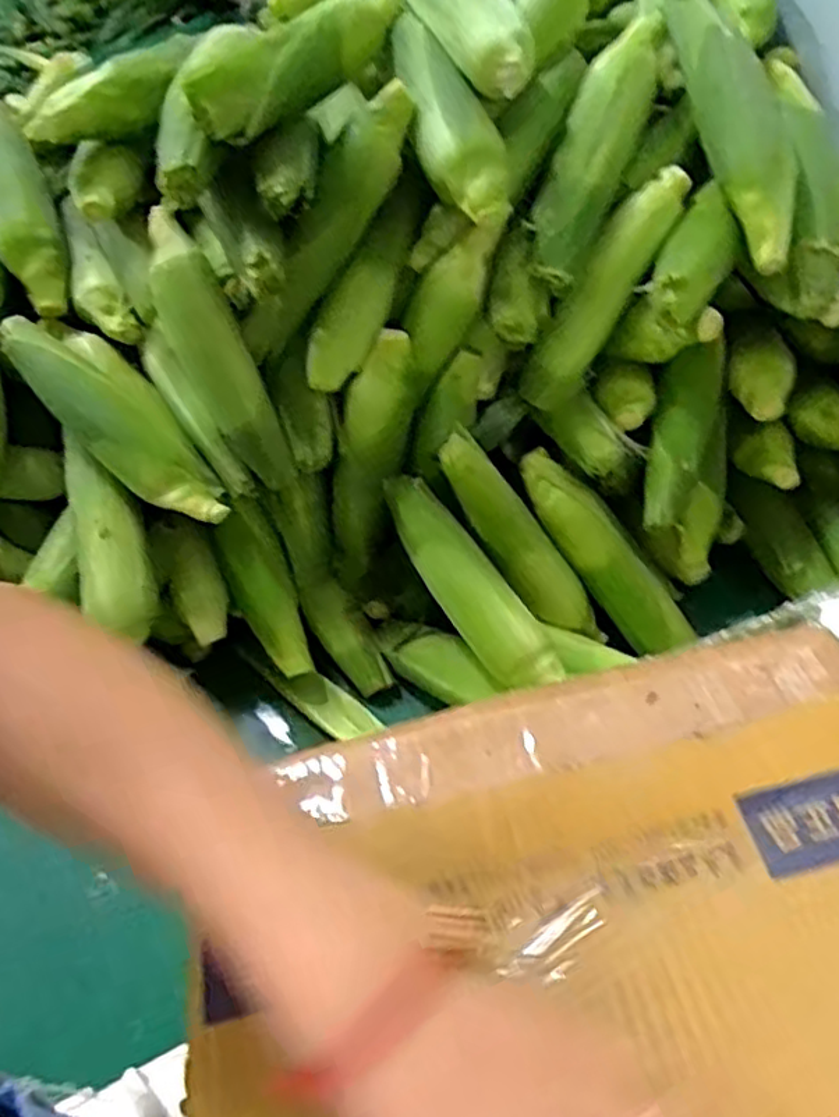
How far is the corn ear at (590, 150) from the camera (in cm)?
63.6
